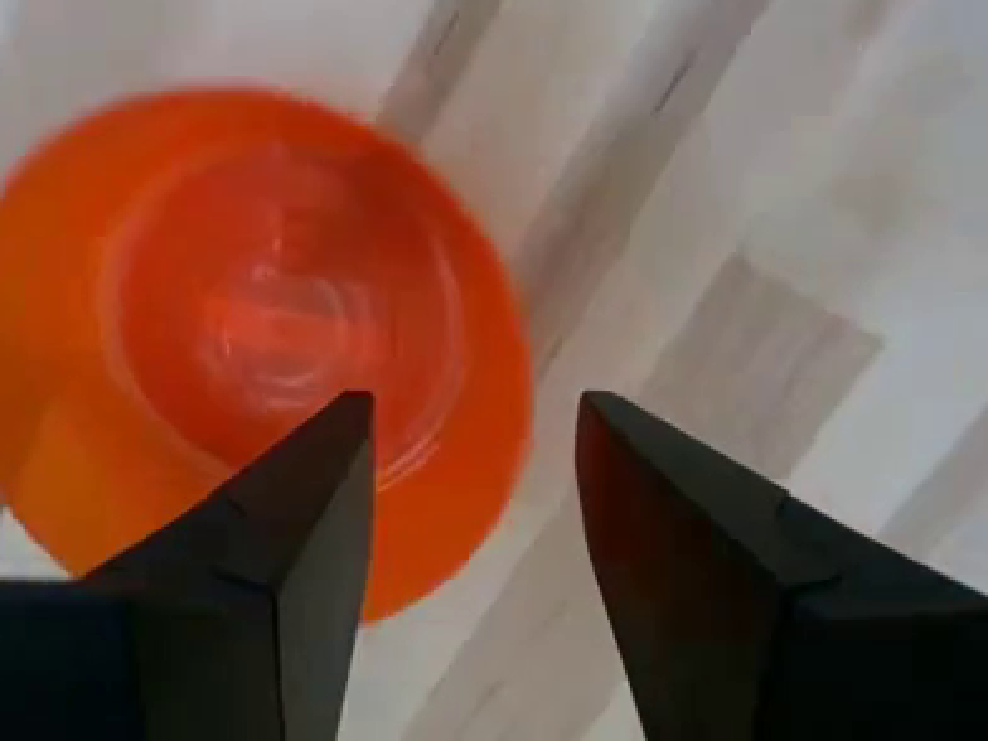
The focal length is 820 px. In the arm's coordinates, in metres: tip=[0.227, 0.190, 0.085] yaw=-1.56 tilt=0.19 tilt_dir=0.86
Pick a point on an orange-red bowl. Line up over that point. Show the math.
Orange-red bowl: at (233, 326)
Going straight down, the gripper lands at: (491, 292)
Offset right in the picture ≈ -0.064 m
Offset up in the picture ≈ -0.010 m
Picture right, in the arm's axes = (cos(yaw), sin(yaw)) = (cos(-1.56), sin(-1.56)) = (0.011, -1.000)
Picture up, in the arm's axes = (-sin(yaw), cos(yaw)) = (1.000, 0.011)
Move = offset right × picture right + offset up × picture up = -0.064 × (0.011, -1.000) + (-0.010) × (1.000, 0.011) = (-0.011, 0.064) m
Target = tip + move = (0.227, 0.190) + (-0.011, 0.064) = (0.216, 0.254) m
Distance to move = √((-0.011)² + 0.064²) = 0.065 m
Already lined up (within 0.02 m)? 0.065 ≥ 0.02, so no
